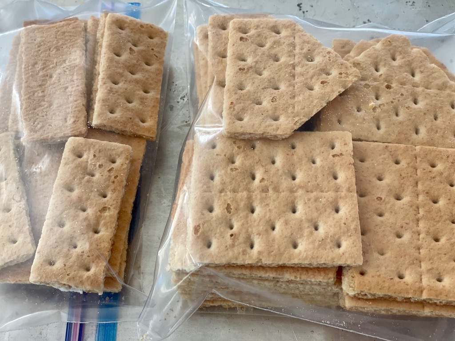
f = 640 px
estimated width of the triangular cracker piece located at (277, 78): 5.1 cm
the rectangular graham cracker located at (272, 206) breadth: 6.3 cm
the triangular cracker piece located at (277, 78) range from camera: 26.0 cm
